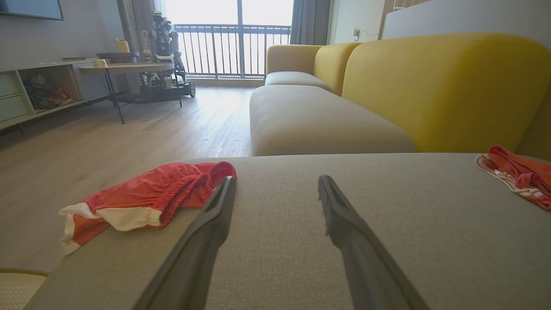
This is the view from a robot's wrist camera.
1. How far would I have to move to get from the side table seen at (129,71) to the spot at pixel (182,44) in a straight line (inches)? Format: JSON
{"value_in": 86.2}
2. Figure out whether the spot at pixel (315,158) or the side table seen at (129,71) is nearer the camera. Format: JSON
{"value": "spot at pixel (315,158)"}
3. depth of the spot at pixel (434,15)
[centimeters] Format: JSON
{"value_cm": 113.1}
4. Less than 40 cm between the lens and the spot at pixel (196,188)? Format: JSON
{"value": true}
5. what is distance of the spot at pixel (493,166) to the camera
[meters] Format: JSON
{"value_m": 0.413}
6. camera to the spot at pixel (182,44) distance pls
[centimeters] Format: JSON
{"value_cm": 362.8}
